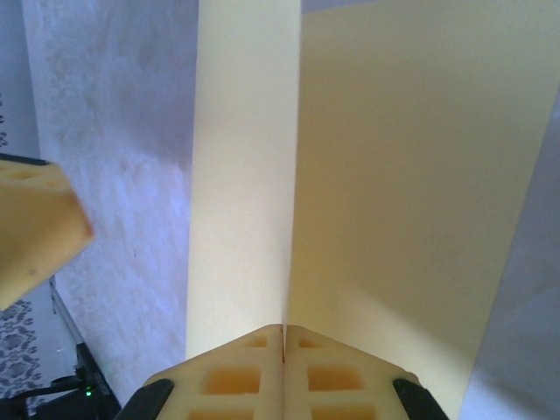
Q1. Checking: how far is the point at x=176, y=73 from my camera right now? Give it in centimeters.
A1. 18.1 centimeters

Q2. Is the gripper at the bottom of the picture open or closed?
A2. Closed, fingertips together

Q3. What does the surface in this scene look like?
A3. Pale, mottled, light-coloured surface

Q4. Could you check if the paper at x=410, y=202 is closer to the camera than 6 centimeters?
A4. nope

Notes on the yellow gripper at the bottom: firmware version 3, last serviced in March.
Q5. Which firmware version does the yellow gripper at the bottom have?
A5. The yellow gripper at the bottom has firmware version 3.

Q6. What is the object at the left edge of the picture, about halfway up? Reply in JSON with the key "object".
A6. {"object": "yellow robot gripper part with a dark edge"}

